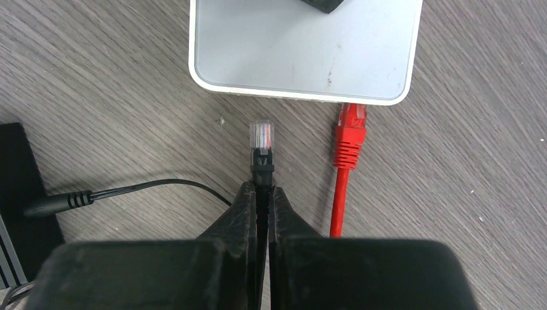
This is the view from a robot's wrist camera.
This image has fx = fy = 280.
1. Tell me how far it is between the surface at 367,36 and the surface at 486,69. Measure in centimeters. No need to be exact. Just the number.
9
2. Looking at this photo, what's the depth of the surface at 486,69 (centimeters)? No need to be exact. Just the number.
16
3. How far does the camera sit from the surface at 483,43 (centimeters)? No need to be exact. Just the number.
16
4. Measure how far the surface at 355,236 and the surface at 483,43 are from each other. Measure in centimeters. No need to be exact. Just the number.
13
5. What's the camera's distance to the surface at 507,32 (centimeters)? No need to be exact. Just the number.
16
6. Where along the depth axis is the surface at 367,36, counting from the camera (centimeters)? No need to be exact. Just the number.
12
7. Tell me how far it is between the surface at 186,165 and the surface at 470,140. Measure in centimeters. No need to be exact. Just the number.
17
